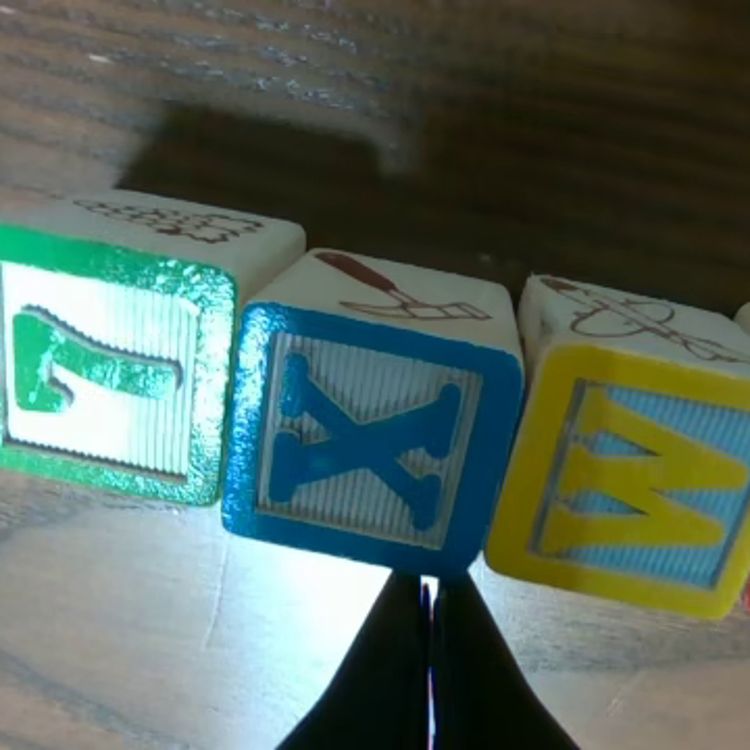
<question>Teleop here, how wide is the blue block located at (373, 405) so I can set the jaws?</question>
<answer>2.9 cm.</answer>
